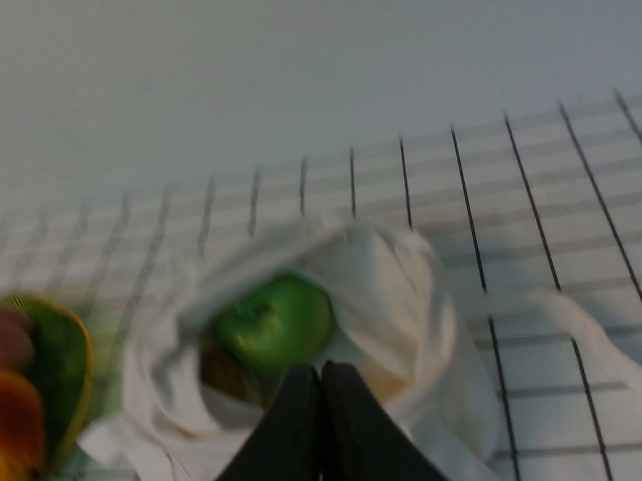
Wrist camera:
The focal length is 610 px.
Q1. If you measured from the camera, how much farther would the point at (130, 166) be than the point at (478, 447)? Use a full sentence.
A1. Relative to the camera, the point at (130, 166) is deeper than the point at (478, 447) by 30.1 centimeters.

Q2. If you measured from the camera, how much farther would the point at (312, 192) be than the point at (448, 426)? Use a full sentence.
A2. Relative to the camera, the point at (312, 192) is deeper than the point at (448, 426) by 26.1 centimeters.

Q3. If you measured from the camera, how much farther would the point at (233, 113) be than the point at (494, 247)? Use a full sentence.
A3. Relative to the camera, the point at (233, 113) is deeper than the point at (494, 247) by 11.8 centimeters.

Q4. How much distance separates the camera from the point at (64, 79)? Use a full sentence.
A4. From the viewpoint of this photo, the point at (64, 79) is 60.5 centimeters away.

